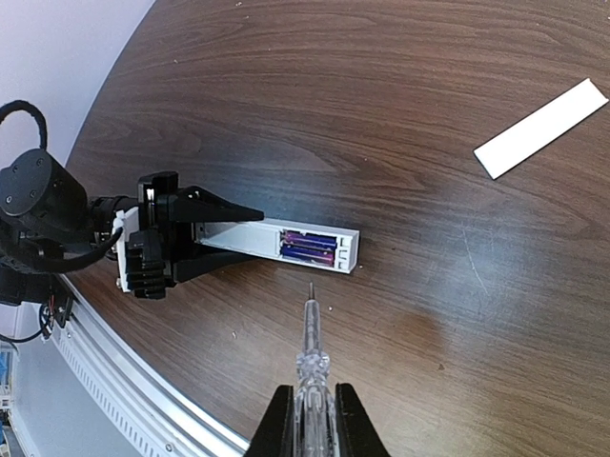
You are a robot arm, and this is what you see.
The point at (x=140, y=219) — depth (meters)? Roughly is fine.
approx. 0.24 meters

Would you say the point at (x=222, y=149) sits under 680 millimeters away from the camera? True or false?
true

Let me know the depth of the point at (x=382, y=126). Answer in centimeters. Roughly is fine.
approx. 28 centimeters

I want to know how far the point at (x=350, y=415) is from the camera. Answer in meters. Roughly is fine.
approx. 0.07 meters

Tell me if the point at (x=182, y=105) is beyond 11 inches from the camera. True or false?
true

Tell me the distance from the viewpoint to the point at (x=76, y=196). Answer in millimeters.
approx. 211 millimeters

